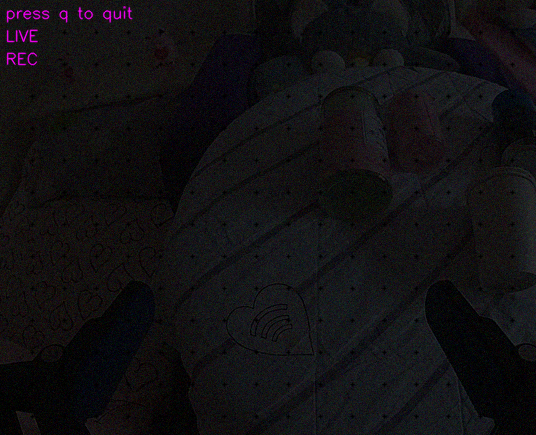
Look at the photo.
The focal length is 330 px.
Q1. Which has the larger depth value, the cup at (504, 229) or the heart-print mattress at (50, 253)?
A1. The heart-print mattress.

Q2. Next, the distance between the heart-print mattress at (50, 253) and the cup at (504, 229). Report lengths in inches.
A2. About 44 inches.

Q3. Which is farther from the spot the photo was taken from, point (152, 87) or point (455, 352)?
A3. Point (152, 87).

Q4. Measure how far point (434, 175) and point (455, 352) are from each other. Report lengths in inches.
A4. About 11 inches.

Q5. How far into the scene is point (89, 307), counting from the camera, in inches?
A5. About 30 inches.

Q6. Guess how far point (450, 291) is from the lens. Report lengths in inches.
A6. About 4 inches.

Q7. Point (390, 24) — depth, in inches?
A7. About 31 inches.

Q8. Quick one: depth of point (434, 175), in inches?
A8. About 12 inches.

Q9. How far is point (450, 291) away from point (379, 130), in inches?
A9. About 9 inches.

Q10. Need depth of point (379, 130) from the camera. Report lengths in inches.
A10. About 12 inches.

